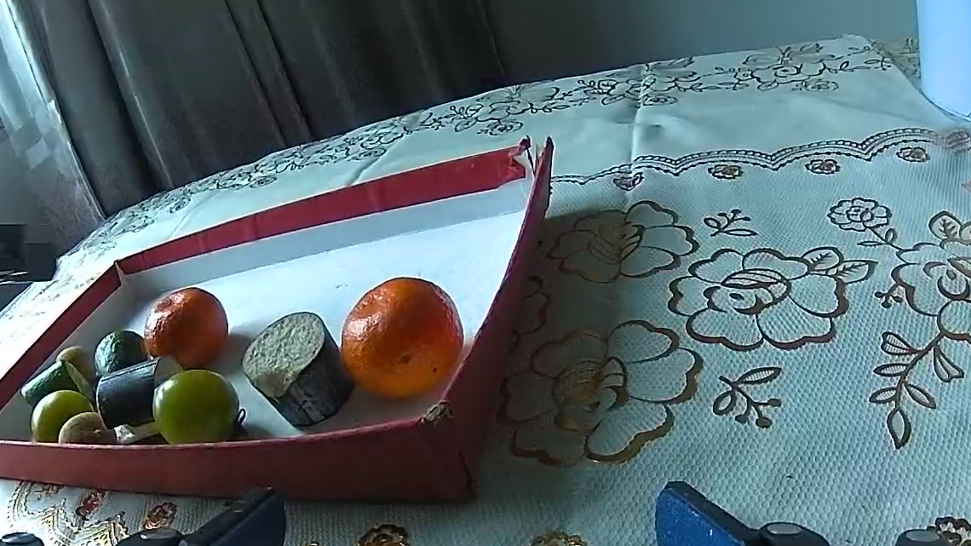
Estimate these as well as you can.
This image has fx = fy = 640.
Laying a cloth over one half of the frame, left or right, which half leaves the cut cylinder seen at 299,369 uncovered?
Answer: right
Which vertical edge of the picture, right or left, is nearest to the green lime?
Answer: left
